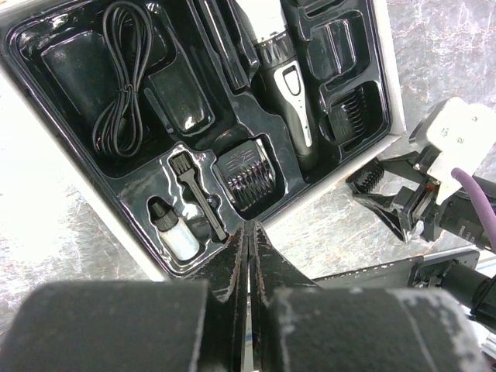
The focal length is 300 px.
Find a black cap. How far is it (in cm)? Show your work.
Pixel: (164, 218)
Edges: (152, 204), (172, 227)
Apparent size = sqrt((172 - 152)^2 + (227 - 204)^2) = 30 px
True size: about 2.3 cm
Distance = focal length * true size / apparent size = 300 * 2.3 / 30 = 23.0 cm
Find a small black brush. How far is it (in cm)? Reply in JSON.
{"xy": [183, 167], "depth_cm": 21.9}
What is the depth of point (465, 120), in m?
0.213
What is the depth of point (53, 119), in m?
0.171
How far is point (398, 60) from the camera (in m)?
0.356
